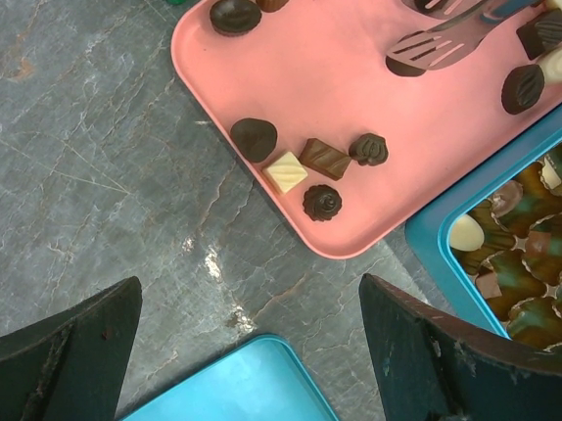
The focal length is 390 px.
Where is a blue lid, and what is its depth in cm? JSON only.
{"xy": [252, 411], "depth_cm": 32.0}
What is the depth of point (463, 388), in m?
0.076
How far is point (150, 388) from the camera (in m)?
0.317
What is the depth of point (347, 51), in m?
0.292
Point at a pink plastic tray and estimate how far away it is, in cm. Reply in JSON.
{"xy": [308, 72], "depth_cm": 29.2}
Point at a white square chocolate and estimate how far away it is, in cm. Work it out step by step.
Position in the image: (284, 171)
Edges: (271, 183), (299, 162)
Span in the image = √((299 − 271)² + (183 − 162)²) = 35 px
Physical span ≈ 2.6 cm
Distance = focal length × physical span ÷ span in the image = 390 × 2.6 ÷ 35 = 29.0 cm
